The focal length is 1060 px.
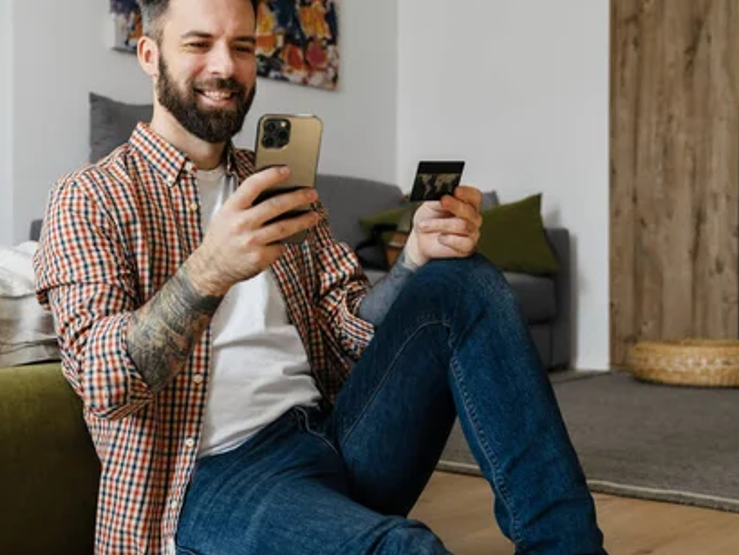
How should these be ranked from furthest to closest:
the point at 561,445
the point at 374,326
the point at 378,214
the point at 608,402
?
1. the point at 378,214
2. the point at 608,402
3. the point at 374,326
4. the point at 561,445

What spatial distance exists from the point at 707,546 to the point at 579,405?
163 centimetres

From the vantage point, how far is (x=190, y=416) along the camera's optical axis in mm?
1337

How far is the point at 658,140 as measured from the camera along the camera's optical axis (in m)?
4.43

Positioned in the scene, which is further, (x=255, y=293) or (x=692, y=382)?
(x=692, y=382)

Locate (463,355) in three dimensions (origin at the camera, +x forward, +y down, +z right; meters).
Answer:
(1.30, 0.10, 0.11)

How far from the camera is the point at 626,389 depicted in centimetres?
390

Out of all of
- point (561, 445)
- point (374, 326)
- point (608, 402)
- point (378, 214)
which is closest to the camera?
point (561, 445)

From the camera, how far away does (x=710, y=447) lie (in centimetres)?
271

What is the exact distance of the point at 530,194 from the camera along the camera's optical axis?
476 centimetres

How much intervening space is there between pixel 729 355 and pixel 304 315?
271 cm

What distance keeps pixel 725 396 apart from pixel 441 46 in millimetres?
2227

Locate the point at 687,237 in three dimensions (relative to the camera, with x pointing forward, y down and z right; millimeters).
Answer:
(4381, -161, 1288)

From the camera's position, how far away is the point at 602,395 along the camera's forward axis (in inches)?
147

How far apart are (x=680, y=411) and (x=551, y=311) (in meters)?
1.12

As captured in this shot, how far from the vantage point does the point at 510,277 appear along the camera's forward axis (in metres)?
4.20

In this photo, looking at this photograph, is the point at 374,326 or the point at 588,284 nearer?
the point at 374,326

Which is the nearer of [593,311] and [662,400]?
[662,400]

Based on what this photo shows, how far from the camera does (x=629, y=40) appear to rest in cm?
449

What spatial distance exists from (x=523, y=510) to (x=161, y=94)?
2.37 feet

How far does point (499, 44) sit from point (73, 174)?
3.73m

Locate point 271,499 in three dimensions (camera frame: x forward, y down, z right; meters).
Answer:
(1.24, 0.26, -0.11)

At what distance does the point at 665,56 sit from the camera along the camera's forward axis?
442 cm
